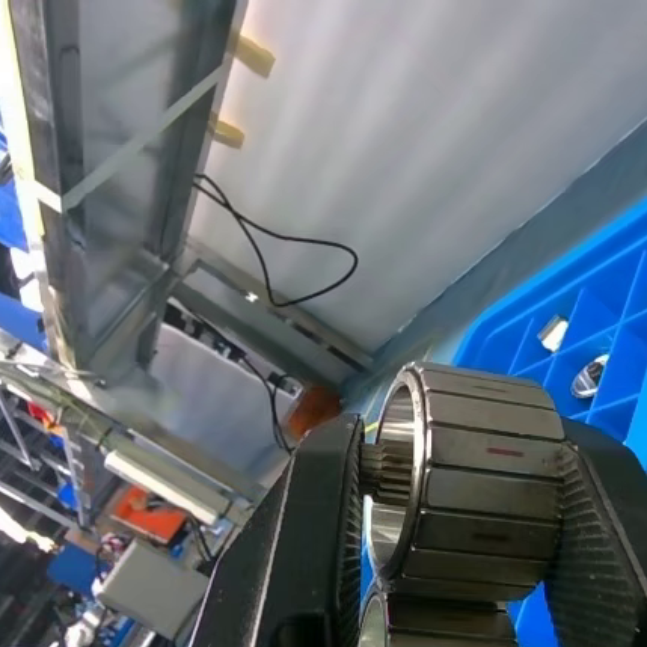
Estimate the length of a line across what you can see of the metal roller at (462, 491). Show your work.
Physical span ≈ 3.4 cm
Endpoints: (445, 596), (483, 374)
Span in pixels = √((483 − 445)² + (596 − 374)²) = 225 px
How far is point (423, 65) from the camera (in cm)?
62.4
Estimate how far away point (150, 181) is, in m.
0.75
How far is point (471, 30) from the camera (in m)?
0.57
